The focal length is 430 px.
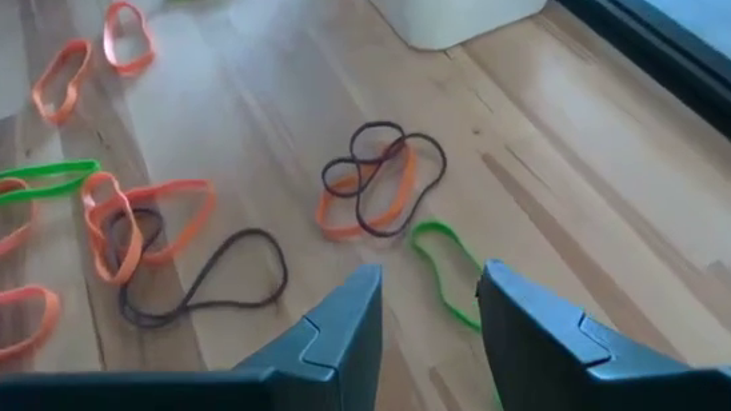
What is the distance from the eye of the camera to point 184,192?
256 millimetres

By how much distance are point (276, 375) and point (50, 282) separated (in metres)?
0.252

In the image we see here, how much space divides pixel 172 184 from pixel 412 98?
0.512 ft

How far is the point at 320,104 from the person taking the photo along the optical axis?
0.937ft

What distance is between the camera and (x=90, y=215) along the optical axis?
0.809 feet

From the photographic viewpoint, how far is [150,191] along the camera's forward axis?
25.6cm

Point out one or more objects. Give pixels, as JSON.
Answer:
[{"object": "green band", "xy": [443, 271]}]

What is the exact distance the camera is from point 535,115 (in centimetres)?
26.8

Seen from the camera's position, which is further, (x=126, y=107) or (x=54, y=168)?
(x=126, y=107)

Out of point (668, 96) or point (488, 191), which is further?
point (668, 96)

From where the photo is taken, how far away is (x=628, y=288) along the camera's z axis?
0.673ft

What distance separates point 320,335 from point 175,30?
1.112 feet

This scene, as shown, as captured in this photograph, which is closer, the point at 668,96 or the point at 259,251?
the point at 259,251

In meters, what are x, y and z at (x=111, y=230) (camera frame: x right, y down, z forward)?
(-0.138, 0.013, 0.244)

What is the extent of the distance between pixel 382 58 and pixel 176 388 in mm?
296

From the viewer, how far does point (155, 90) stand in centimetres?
30.4

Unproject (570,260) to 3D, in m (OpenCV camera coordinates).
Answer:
(0.106, 0.029, 0.215)

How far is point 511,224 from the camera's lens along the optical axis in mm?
229
